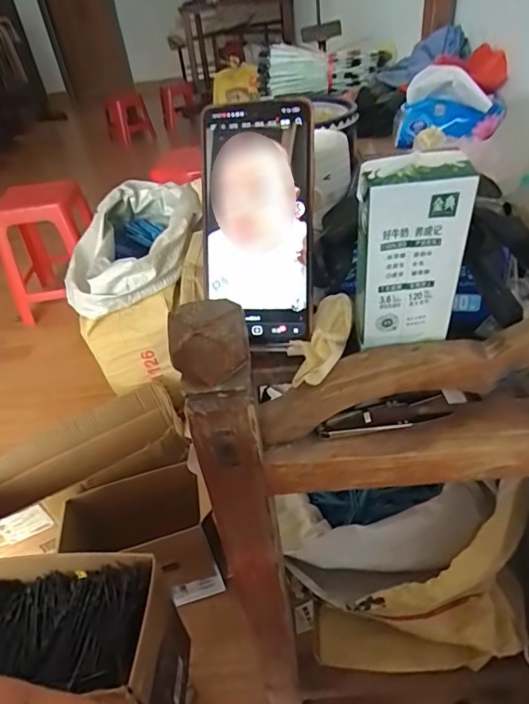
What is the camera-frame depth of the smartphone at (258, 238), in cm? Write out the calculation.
Edge pixels: (261, 100), (261, 348)
True size parallel to the image plane ≈ 17.3 cm
Apparent size = 348 - 100 = 248 px
Focal length ≈ 460 px
Distance from the camera = focal length * true size / apparent size = 460 * 17.3 / 248 = 32.1 cm
